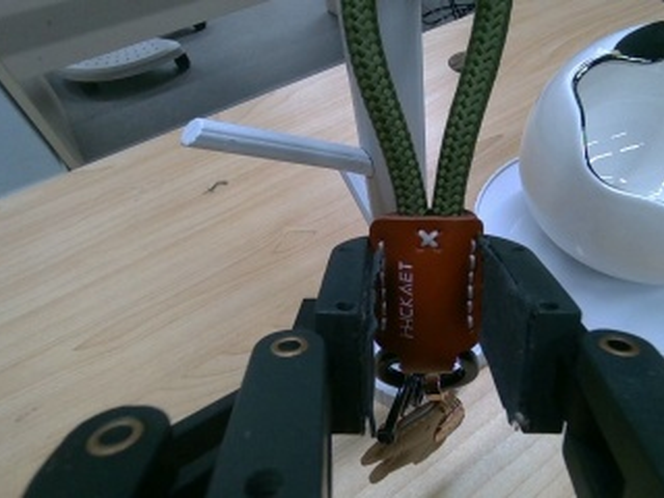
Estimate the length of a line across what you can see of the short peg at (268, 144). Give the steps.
Real size ≈ 4.9 cm
Edge pixels: (183, 130), (368, 161)
Size in pixels = √((368 − 183)² + (161 − 130)²) = 188 px
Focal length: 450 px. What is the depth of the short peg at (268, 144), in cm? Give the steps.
Depth = focal length × real size / size in pixels = 450 × 4.9 / 188 = 11.7 cm
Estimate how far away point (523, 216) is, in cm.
29.0
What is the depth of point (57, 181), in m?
0.364
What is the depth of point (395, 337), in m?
0.099
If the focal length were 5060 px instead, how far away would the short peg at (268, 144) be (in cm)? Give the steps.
Depth = focal length × real size / size in pixels = 5060 × 4.9 / 188 = 131.9 cm
